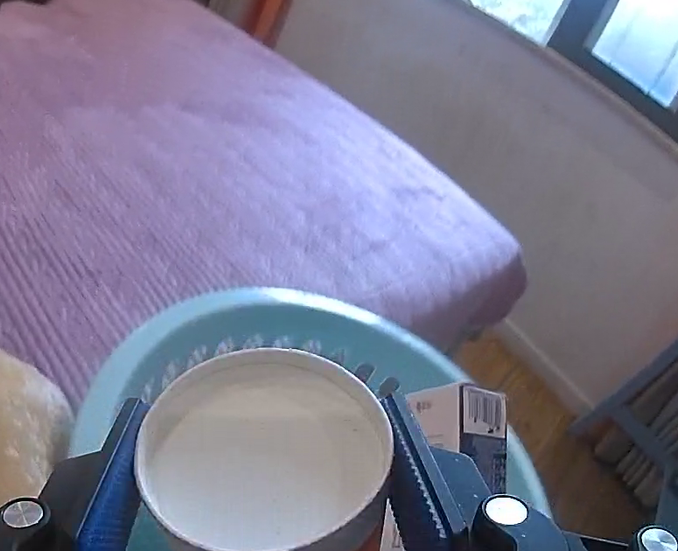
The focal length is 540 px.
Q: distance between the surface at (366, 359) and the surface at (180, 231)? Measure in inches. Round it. 13 inches
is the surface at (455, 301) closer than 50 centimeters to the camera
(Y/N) N
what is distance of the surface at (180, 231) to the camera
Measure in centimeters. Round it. 59 centimeters
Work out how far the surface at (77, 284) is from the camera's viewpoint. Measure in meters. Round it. 0.46 meters
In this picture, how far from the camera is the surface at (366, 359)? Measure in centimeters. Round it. 34 centimeters
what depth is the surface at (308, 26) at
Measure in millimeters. 2045 millimeters
